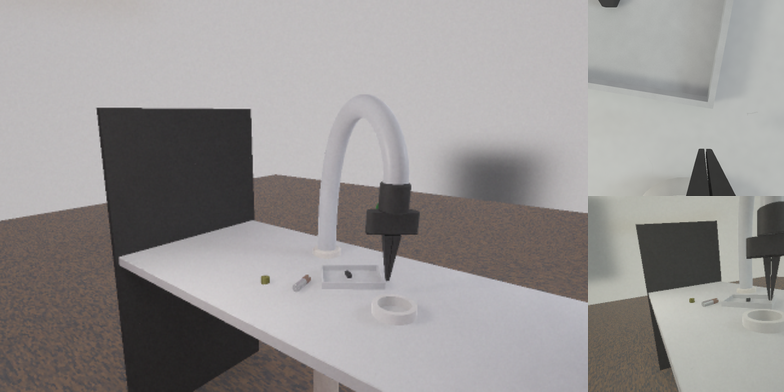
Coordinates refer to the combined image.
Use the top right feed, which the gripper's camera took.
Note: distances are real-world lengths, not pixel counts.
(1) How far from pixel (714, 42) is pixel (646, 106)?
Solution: 3.0 inches
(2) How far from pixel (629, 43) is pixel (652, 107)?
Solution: 2.1 inches
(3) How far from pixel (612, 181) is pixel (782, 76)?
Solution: 7.0 inches
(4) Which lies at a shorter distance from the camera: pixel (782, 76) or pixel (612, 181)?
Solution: pixel (782, 76)
